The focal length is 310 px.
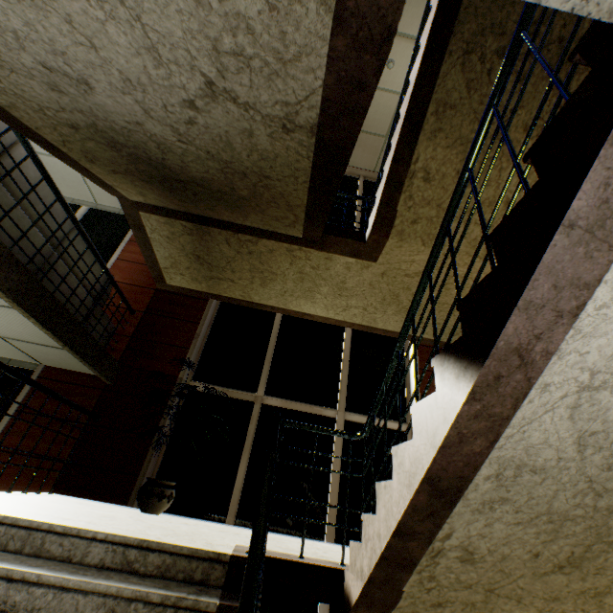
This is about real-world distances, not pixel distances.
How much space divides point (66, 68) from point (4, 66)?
1.45 feet

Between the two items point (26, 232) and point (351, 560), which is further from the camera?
point (26, 232)

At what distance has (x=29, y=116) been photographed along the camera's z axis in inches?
88.1

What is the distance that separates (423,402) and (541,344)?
63 centimetres

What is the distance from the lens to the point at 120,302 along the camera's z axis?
17.9ft

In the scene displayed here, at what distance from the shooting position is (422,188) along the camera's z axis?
3.64 m

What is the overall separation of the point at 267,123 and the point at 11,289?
8.87ft

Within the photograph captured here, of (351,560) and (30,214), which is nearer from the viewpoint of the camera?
(351,560)

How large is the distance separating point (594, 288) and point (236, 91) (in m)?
1.73

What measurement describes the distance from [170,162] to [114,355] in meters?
3.70

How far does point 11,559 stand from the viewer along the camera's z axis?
1741 millimetres

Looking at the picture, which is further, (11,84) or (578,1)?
(11,84)

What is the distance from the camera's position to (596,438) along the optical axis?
1295mm

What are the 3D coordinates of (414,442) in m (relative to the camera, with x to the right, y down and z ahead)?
(0.56, 0.71, 1.59)

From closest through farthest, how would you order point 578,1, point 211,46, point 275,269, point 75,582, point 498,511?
point 578,1 → point 211,46 → point 498,511 → point 75,582 → point 275,269

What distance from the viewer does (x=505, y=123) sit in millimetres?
3336

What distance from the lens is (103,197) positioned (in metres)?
6.39

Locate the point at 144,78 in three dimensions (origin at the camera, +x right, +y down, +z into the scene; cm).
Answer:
(-83, -117, 157)

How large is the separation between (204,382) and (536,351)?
15.9 feet

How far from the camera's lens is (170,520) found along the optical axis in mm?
3268

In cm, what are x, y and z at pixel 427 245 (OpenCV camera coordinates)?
(155, -78, 391)

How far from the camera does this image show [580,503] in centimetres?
146

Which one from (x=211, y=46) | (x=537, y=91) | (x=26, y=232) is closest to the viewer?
(x=211, y=46)
